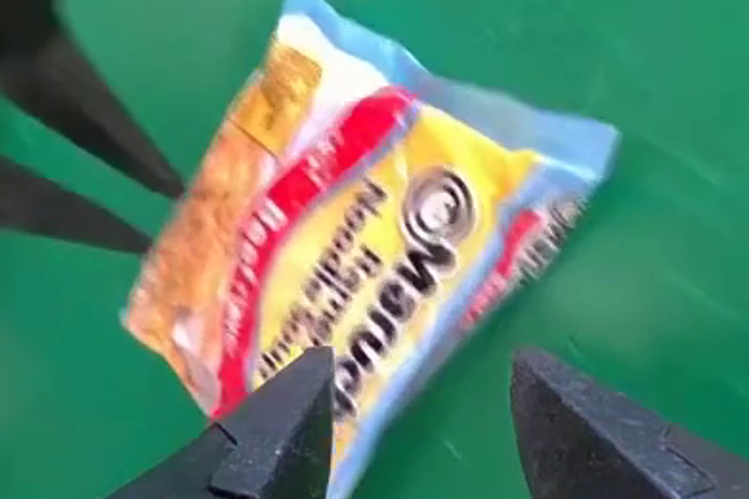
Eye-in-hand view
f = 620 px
**Question:** If the end effector wanted to touch the yellow Maruchan ramen packet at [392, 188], how should it shift along each of its own axes (centimeters)? Reply in plain English.
**Answer:** Estimate: 0.7 centimeters to the left, 1.8 centimeters up and 7.7 centimeters forward.

